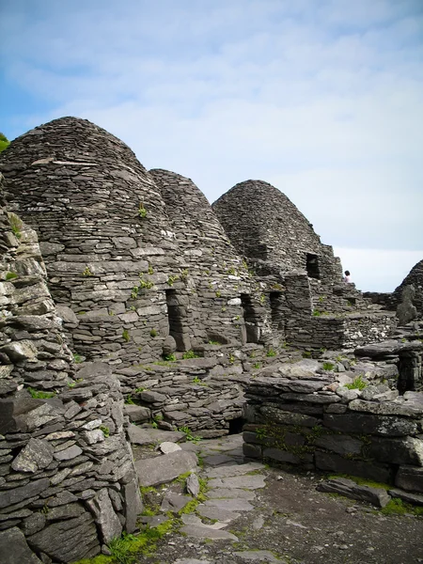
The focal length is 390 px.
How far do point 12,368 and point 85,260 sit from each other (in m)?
5.58

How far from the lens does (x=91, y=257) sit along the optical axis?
999 centimetres

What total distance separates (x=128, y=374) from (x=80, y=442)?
200 inches

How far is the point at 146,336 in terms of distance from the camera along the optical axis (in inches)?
404

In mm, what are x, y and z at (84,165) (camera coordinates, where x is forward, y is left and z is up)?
(10844, 3523, 3211)

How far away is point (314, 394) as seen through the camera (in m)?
5.93

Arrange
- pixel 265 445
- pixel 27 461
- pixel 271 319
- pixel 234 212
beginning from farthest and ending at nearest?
pixel 234 212
pixel 271 319
pixel 265 445
pixel 27 461

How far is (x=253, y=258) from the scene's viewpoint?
2006 centimetres

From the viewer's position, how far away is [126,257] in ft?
34.4

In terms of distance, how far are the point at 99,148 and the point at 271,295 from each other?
32.5 ft

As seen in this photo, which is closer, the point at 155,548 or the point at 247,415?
the point at 155,548

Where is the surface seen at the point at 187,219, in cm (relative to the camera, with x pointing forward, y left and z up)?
(1460, 89, 233)

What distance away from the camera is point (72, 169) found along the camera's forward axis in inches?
421

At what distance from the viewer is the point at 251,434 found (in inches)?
257

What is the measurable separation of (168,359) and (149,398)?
5.32 ft

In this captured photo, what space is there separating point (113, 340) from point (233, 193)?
1696cm

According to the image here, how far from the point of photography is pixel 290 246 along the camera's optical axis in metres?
23.6

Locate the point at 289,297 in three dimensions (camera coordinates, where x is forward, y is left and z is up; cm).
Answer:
(1794, -359, -71)

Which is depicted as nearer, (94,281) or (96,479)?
(96,479)

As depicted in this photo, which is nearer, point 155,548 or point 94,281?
point 155,548

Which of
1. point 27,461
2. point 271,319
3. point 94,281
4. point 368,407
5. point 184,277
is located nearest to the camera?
point 27,461

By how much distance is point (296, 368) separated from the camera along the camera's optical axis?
684 centimetres

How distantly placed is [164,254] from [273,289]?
23.9ft
